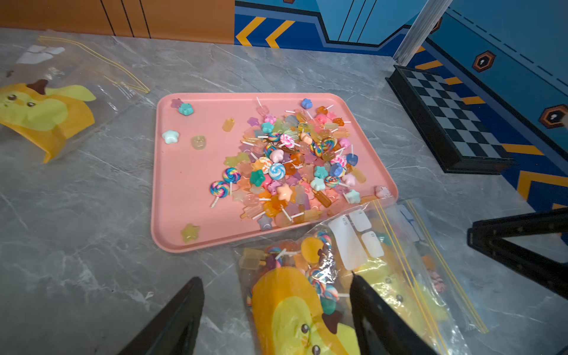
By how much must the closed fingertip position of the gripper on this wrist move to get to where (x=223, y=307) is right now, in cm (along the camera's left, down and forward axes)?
(6.0, 8.7, 12.5)

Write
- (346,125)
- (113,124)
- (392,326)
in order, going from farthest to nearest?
(346,125), (113,124), (392,326)

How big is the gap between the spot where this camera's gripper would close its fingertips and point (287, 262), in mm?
139

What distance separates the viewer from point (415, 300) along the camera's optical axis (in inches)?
8.39

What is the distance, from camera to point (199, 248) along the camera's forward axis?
233 mm

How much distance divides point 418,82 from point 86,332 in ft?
2.459

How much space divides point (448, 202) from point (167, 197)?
0.480 metres

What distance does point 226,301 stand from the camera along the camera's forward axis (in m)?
0.223

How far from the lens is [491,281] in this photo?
0.996 feet

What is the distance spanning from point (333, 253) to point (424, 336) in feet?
0.349

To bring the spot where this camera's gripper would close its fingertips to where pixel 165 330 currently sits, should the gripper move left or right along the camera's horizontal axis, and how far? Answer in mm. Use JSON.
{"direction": "left", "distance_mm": 36}

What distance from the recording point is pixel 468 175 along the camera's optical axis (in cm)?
42.5

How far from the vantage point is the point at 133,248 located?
0.232 meters

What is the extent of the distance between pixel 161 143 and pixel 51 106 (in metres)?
0.121

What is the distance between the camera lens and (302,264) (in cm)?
22.7

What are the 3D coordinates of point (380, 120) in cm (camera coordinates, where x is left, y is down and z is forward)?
(-24.3, -12.0, 47.0)

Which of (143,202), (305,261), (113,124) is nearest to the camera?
(305,261)

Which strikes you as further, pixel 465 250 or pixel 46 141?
pixel 465 250

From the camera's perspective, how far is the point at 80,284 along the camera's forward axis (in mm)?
206

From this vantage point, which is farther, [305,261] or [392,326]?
[305,261]

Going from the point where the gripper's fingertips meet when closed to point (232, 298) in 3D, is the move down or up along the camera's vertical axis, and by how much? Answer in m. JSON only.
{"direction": "down", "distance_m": 0.082}

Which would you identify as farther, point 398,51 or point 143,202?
point 398,51

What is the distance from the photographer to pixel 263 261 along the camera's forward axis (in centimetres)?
23.3

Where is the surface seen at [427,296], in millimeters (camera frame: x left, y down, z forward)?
(-162, 124, 214)

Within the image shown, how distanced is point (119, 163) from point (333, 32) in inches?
24.88

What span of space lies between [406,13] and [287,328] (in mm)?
823

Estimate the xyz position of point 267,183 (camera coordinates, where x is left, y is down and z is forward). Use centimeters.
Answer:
(1.6, 1.3, 30.2)
